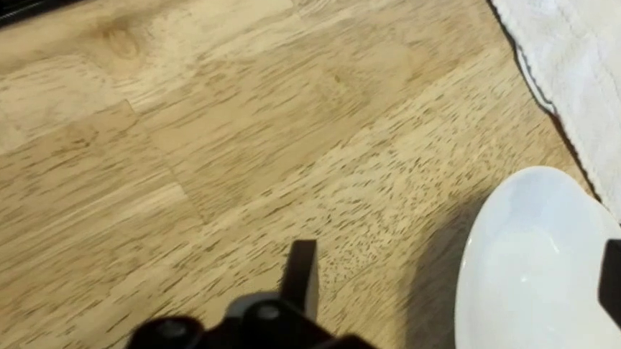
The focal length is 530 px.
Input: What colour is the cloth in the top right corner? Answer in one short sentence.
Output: The cloth is white.
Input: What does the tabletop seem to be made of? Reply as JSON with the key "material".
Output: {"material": "wood"}
Input: From the camera, how far is pixel (x=437, y=138)? No need to be exact. Don't use digits.
Output: Thirty centimetres.
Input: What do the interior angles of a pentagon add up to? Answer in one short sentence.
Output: The interior angles of a pentagon add up to 540 degrees.
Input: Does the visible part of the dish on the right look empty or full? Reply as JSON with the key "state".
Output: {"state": "empty"}
